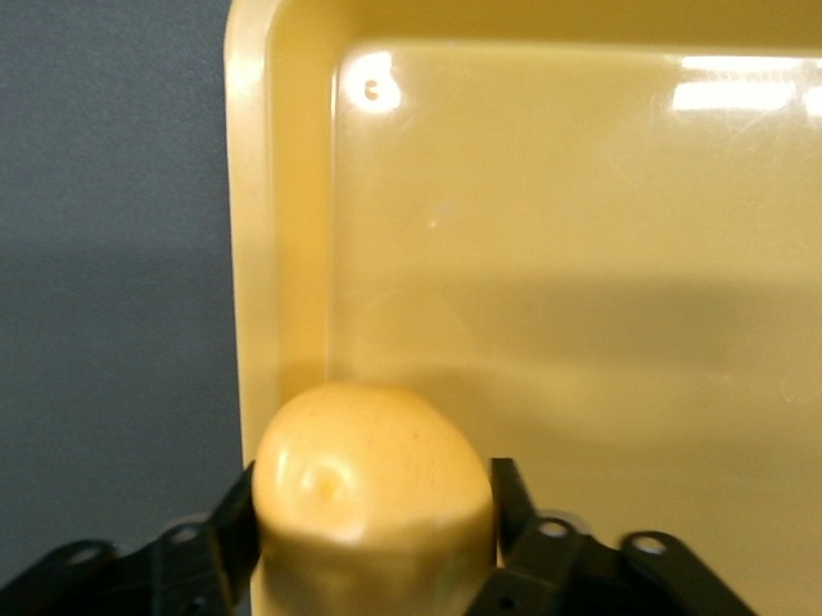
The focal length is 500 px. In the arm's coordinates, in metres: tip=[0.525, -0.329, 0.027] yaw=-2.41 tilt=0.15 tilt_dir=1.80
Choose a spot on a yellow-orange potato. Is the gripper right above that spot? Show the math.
Yellow-orange potato: at (371, 480)
Where the gripper would land: (394, 452)
Gap right in the image ≈ 0.003 m
Gap up in the image ≈ 0.031 m (as if seen from straight overhead; perspective puts the point's pixel below the landing spot)
Image right, in the arm's axes = (cos(yaw), sin(yaw)) = (cos(-2.41), sin(-2.41)) = (-0.744, -0.668)
Image up, in the arm's axes = (-sin(yaw), cos(yaw)) = (0.668, -0.744)
Move = gap right * image right + gap up * image up = 0.003 * (-0.744, -0.668) + 0.031 * (0.668, -0.744) = (0.018, -0.025) m
Target = tip + move = (0.525, -0.329) + (0.018, -0.025) = (0.543, -0.354) m
Length of the move = sqrt(0.018^2 + (-0.025)^2) = 0.031 m
Lined up (within 0.02 m)? 0.031 >= 0.02, so no
